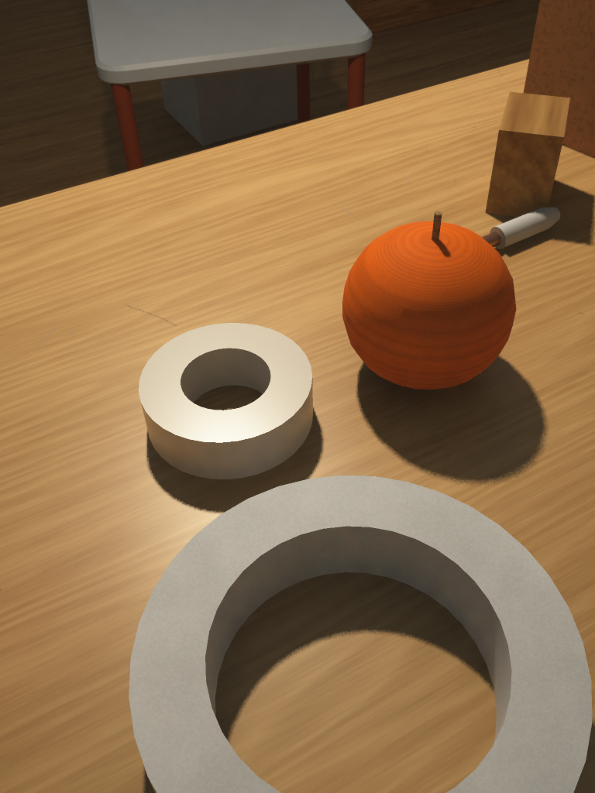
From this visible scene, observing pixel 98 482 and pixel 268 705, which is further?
pixel 98 482

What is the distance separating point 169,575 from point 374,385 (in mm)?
119

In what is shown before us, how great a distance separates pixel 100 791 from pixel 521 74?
1.547ft

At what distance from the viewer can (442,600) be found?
0.744ft

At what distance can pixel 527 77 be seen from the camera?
42.4 centimetres

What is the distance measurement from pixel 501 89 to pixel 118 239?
26.6 cm

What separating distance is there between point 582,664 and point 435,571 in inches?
1.84

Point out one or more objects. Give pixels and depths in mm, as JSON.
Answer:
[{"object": "plug", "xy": [522, 227], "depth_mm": 354}]

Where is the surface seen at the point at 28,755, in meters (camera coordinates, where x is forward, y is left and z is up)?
(0.201, 0.070, -0.094)

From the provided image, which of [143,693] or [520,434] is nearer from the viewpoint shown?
[143,693]

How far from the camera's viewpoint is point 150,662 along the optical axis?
193mm

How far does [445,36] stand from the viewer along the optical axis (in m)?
2.42

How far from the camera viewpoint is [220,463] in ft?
0.85

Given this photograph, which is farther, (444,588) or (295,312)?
(295,312)

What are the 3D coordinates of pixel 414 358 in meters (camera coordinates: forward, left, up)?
(0.261, -0.039, 0.013)

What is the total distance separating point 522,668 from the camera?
18.9 cm

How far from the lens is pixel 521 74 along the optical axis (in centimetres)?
49.6

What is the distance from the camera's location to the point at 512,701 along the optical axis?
18.3 centimetres
